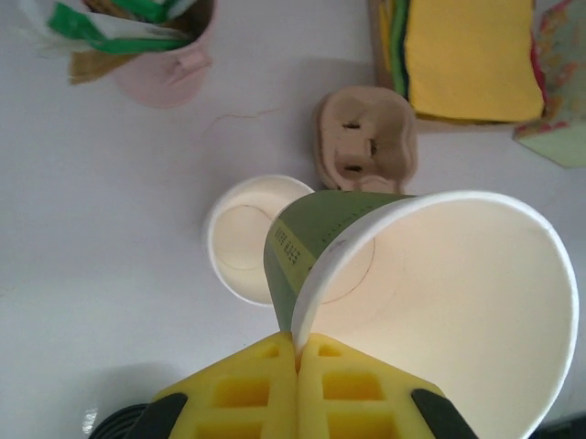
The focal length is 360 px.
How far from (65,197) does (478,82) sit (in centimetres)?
45.4

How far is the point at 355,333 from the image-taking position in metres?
0.163

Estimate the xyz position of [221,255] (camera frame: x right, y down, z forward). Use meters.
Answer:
(-0.067, 0.034, 0.332)

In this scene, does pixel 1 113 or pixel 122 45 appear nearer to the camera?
pixel 122 45

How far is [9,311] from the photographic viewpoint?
0.310 meters

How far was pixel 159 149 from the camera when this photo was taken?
13.91 inches

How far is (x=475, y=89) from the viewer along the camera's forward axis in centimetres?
41.3

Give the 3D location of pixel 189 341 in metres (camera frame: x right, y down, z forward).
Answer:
(-0.103, 0.122, 0.356)

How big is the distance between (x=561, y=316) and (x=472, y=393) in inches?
1.56

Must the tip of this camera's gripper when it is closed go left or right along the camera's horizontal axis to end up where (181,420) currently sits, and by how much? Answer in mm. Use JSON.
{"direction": "left", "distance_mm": 19}

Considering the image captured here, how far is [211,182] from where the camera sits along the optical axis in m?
0.368

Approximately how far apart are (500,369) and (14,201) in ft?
1.234

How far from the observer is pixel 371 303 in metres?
0.170

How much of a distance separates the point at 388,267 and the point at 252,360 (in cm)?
11.0

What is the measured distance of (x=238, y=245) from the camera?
0.338 m

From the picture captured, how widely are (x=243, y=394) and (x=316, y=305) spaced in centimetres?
2.4

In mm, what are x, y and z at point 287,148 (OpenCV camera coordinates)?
(-7, -77, 395)

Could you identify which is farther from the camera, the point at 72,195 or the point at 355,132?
the point at 355,132

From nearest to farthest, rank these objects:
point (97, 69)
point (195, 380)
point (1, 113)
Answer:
point (195, 380) < point (97, 69) < point (1, 113)

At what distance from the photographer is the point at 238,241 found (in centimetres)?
33.8

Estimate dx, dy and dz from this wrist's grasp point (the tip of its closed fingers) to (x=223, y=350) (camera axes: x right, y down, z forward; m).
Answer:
(-0.073, 0.100, 0.273)

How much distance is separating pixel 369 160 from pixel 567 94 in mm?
274

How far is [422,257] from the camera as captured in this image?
0.494 feet

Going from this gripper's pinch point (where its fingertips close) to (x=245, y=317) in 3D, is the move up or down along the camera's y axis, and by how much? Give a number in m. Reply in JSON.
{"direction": "down", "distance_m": 0.068}

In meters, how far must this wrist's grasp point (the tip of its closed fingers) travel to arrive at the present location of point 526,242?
0.072

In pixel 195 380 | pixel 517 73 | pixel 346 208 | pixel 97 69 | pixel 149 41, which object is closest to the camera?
pixel 195 380

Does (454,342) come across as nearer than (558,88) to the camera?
Yes
